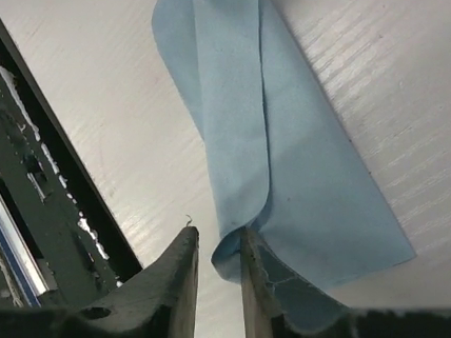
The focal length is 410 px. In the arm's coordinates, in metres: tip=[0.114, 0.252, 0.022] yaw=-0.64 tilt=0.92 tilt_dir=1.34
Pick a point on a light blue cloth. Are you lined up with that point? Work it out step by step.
Light blue cloth: pixel (289, 175)
Going straight down, the gripper lands at: (235, 228)
Offset right in the picture ≈ 0.022 m
Offset up in the picture ≈ 0.021 m
Picture right, in the arm's axes = (cos(yaw), sin(yaw)) = (cos(-0.64), sin(-0.64)) = (0.802, -0.597)
Picture up, in the arm's axes = (-sin(yaw), cos(yaw)) = (0.597, 0.802)
Move = offset right · picture right + offset up · picture up = 0.022 · (0.802, -0.597) + 0.021 · (0.597, 0.802) = (0.030, 0.004) m
New position = tip + move = (0.114, 0.252) + (0.030, 0.004) = (0.144, 0.256) m
Distance to move = √(0.030² + 0.004²) = 0.030 m
Lined up (within 0.02 m)? 0.030 ≥ 0.02, so no
